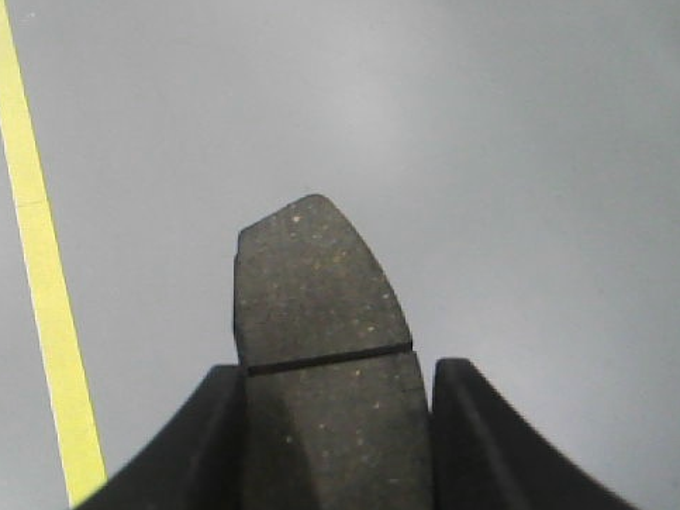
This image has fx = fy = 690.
By my estimate, the spot at column 66, row 276 is 1.20 m from the camera.
Along the camera's viewing axis, the spot at column 461, row 507 is 0.10 m out.
Measured point to point, the spot at column 66, row 276 and the spot at column 604, row 216 are 1.01 m apart.
